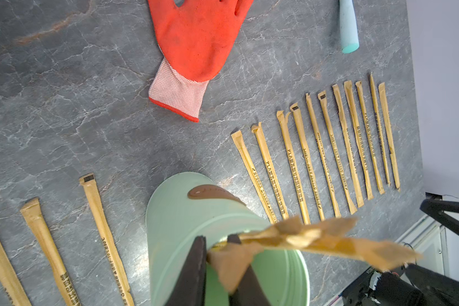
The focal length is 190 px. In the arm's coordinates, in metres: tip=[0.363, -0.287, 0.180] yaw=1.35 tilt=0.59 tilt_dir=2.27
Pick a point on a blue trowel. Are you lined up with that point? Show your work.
Blue trowel: pixel (348, 13)
Where the gripper would land: (213, 246)
Offset right in the image ≈ 0.304 m
Offset up in the image ≈ 0.252 m
Image right, in the arm's axes = (cos(yaw), sin(yaw)) = (cos(1.35), sin(1.35)) = (0.219, 0.976)
Image up, in the arm's axes = (-sin(yaw), cos(yaw)) = (-0.976, 0.219)
Move = offset right * image right + offset up * image up = 0.304 * (0.219, 0.976) + 0.252 * (-0.976, 0.219) = (-0.179, 0.352) m
Target = tip + move = (0.363, -0.287) + (-0.179, 0.352) = (0.184, 0.065) m
Distance to move = sqrt((-0.179)^2 + 0.352^2) = 0.395 m
Lined up (within 0.02 m)? 0.395 >= 0.02, so no
